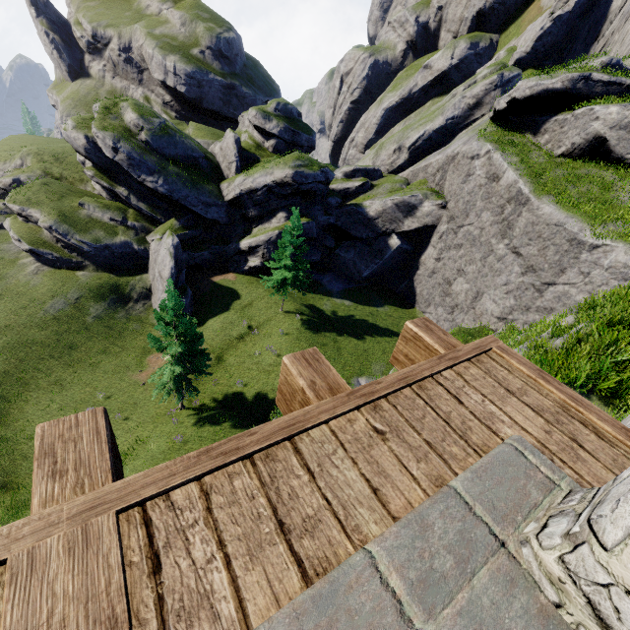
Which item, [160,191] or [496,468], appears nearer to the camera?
[496,468]

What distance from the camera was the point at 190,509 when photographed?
1.28 m

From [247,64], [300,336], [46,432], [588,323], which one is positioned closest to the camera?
[46,432]

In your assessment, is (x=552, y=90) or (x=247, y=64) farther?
(x=247, y=64)

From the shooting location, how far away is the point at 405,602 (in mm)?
1101

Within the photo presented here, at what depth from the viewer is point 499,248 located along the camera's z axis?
25719mm

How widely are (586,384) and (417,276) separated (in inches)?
1145

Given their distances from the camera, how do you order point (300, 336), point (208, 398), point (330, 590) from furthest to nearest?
point (300, 336) > point (208, 398) > point (330, 590)

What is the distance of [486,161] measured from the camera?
2761 centimetres

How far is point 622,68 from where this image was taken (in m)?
25.8

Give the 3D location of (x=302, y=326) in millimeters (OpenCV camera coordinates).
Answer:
(-1196, 1101, 30625)

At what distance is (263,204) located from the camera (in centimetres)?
3375

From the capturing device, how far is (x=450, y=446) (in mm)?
1767

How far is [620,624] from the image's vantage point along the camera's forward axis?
99 cm

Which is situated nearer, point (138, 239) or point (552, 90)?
point (552, 90)

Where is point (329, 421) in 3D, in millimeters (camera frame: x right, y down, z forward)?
(79, 595, 1754)

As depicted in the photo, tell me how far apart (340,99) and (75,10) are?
4733 cm

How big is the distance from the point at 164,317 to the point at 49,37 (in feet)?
210

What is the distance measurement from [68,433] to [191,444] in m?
20.6

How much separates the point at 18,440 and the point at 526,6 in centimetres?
8516

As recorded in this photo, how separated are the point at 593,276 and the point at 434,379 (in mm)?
23994

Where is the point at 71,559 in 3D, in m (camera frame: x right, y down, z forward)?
(-0.83, 0.83, 1.07)

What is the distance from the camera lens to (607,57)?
83.4ft
